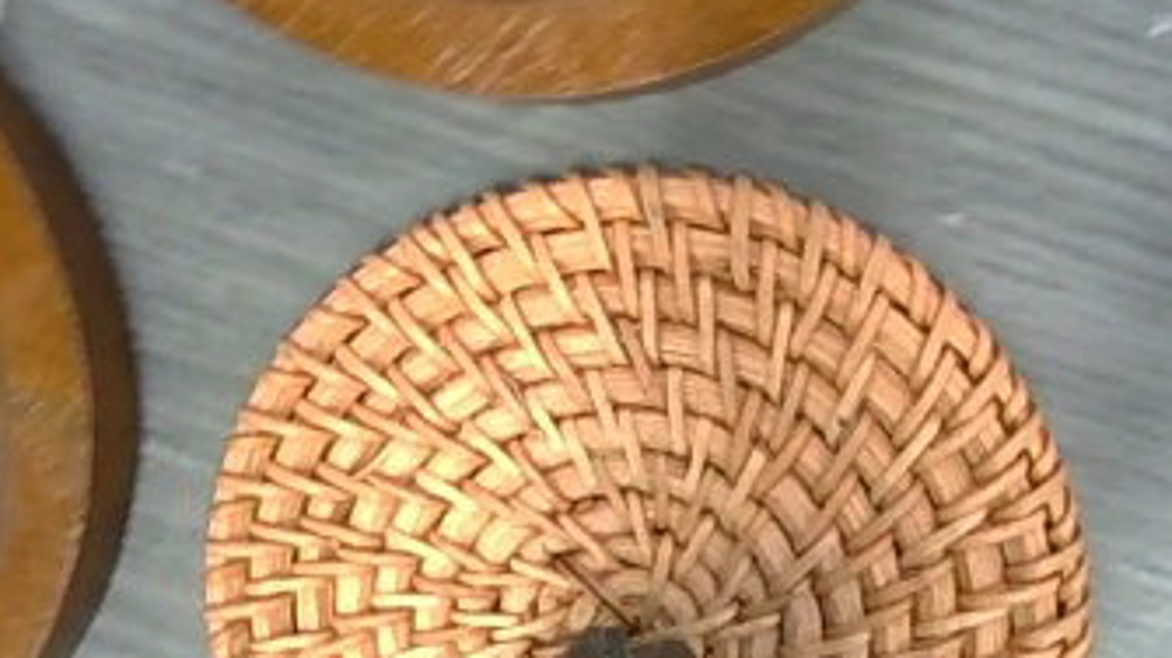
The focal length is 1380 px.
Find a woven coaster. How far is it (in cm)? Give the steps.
Position in the image: (669, 453)
Endpoints: (211, 519), (1079, 525)
Apparent span = √((1079 - 211)² + (525 - 519)²) = 868 px
Physical span ≈ 9.5 cm
Distance = focal length · physical span / apparent span = 1380 · 9.5 / 868 = 15.1 cm
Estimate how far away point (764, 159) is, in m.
0.14
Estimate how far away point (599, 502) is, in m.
0.15
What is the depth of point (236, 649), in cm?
15.8
